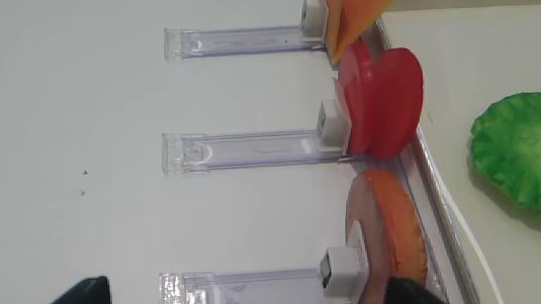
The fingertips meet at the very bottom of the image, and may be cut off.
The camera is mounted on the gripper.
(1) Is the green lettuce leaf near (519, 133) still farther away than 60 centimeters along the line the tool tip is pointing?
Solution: No
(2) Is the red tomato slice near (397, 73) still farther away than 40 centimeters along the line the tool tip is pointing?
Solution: No
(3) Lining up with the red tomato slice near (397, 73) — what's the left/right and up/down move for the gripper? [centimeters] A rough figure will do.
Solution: 11 centimeters right; 1 centimeter up
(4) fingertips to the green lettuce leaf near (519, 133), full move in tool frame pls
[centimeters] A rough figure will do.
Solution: 22 centimeters right; 4 centimeters down; 27 centimeters forward
